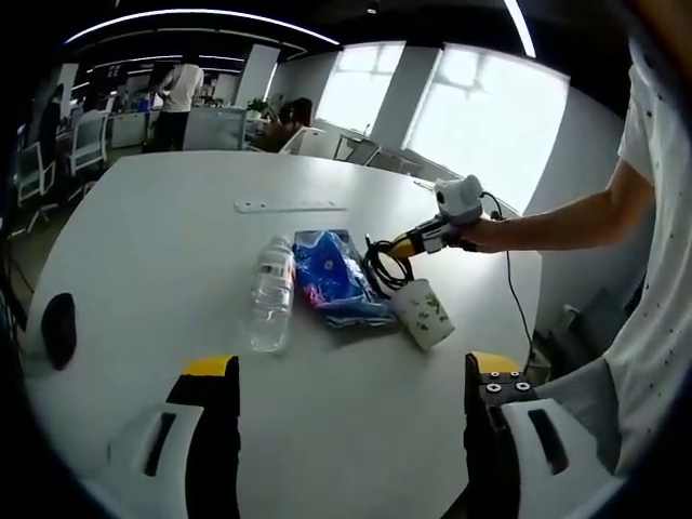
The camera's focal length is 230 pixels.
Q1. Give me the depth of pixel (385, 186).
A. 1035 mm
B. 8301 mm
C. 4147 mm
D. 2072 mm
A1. A.

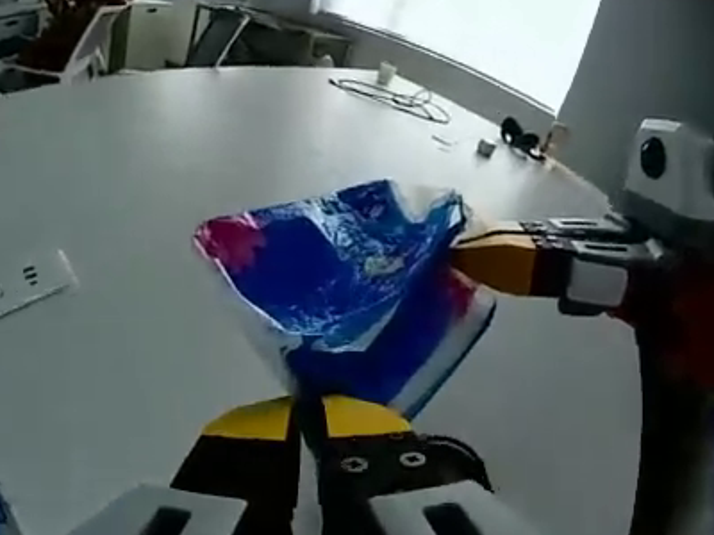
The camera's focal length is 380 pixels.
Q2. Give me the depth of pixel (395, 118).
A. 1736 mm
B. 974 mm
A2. B.

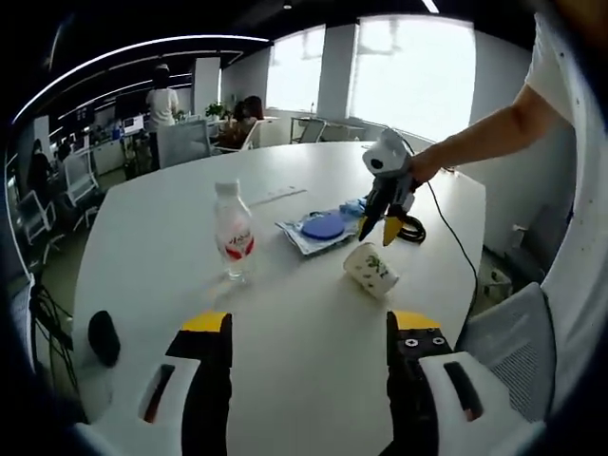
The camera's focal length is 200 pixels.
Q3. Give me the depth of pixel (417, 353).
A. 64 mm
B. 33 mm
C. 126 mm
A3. A.

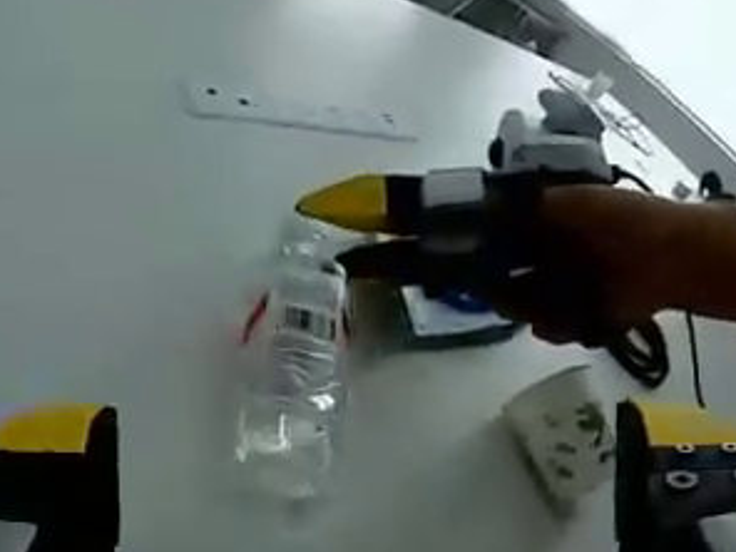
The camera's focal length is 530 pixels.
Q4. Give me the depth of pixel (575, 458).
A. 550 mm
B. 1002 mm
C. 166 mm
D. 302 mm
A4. D.

